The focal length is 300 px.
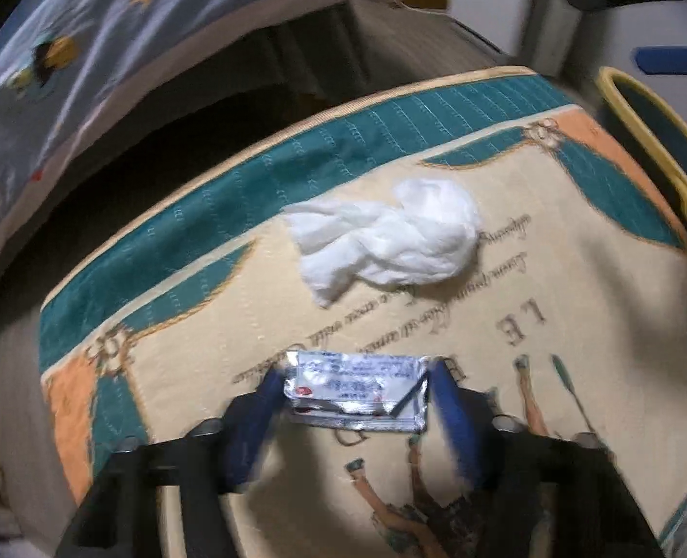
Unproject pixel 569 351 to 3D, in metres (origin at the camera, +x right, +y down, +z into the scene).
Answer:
(0.111, 0.034, 0.112)

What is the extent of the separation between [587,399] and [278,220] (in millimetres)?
184

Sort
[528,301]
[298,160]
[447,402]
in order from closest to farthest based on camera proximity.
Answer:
1. [447,402]
2. [528,301]
3. [298,160]

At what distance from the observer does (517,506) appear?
0.041m

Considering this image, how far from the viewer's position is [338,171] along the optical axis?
15.9cm

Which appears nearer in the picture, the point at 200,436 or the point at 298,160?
the point at 200,436

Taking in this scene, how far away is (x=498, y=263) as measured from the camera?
132mm

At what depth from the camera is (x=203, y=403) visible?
120 mm

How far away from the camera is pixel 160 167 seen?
0.523 metres

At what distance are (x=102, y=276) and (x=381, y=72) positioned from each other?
70.5 cm

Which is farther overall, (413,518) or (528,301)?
(528,301)

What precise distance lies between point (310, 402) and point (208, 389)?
52 millimetres

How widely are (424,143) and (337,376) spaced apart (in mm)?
142

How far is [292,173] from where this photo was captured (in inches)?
6.21

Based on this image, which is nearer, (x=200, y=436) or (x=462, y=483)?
(x=200, y=436)

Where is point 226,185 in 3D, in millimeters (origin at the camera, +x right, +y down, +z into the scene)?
(-66, -53, 153)

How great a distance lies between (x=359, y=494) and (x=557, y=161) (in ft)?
0.752

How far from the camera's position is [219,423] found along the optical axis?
74 mm

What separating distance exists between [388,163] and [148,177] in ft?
1.955

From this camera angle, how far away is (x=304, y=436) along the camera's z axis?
111 mm

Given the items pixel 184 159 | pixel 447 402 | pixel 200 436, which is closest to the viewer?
pixel 200 436

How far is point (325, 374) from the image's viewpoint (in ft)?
0.372

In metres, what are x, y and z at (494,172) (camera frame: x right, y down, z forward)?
(0.089, -0.064, 0.153)
